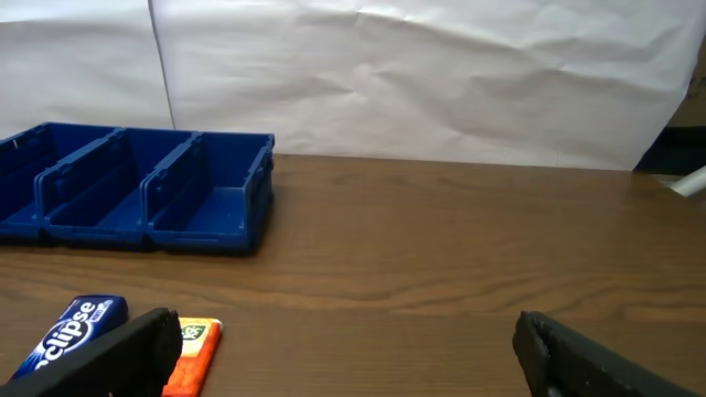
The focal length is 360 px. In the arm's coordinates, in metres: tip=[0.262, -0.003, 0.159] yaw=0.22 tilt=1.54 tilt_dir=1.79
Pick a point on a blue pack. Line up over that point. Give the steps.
Blue pack: at (94, 314)
Spot straight below the gripper: below the image
Error right in the image ≈ -0.189 m
Error up in the image ≈ 0.116 m
Image right, in the arm's axes = (cos(yaw), sin(yaw)) = (cos(0.22), sin(0.22)) = (0.976, 0.218)
Image up, in the arm's axes = (-sin(yaw), cos(yaw)) = (-0.218, 0.976)
Move = error right × image right + error up × image up = -0.189 × (0.976, 0.218) + 0.116 × (-0.218, 0.976) = (-0.210, 0.072) m
New position = tip + move = (0.262, -0.003) + (-0.210, 0.072) = (0.052, 0.069) m
Distance to move = √((-0.210)² + 0.072²) = 0.222 m
Lined up already (within 0.02 m)? 0.222 ≥ 0.02, so no
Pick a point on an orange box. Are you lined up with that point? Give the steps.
Orange box: at (200, 330)
Spot straight below the gripper: below the image
Error right in the image ≈ -0.111 m
Error up in the image ≈ 0.115 m
Image right, in the arm's axes = (cos(yaw), sin(yaw)) = (cos(0.22), sin(0.22)) = (0.976, 0.218)
Image up, in the arm's axes = (-sin(yaw), cos(yaw)) = (-0.218, 0.976)
Move = error right × image right + error up × image up = -0.111 × (0.976, 0.218) + 0.115 × (-0.218, 0.976) = (-0.133, 0.088) m
New position = tip + move = (0.262, -0.003) + (-0.133, 0.088) = (0.129, 0.085) m
Distance to move = √((-0.133)² + 0.088²) = 0.159 m
Lined up (within 0.02 m)? 0.159 ≥ 0.02, so no
